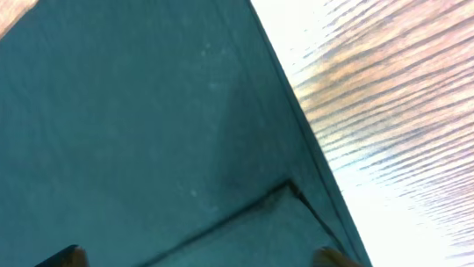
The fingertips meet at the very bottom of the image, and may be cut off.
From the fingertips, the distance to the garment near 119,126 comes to 170 millimeters.
